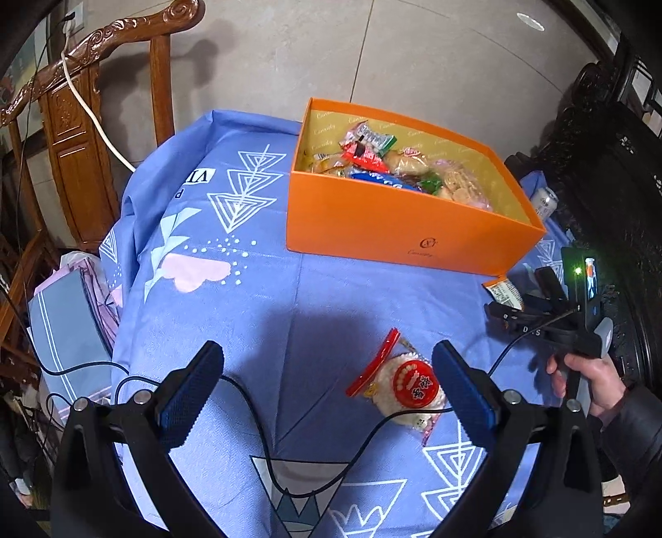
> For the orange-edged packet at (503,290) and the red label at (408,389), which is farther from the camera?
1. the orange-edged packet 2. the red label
1
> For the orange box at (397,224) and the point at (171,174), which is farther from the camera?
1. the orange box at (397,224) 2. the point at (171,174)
2
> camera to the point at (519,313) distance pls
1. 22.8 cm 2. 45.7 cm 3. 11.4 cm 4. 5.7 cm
1
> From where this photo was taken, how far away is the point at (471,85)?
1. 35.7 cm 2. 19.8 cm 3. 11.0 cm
1
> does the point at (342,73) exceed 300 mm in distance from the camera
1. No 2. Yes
2
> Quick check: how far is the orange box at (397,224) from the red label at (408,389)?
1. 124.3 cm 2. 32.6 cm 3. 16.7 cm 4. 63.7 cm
3
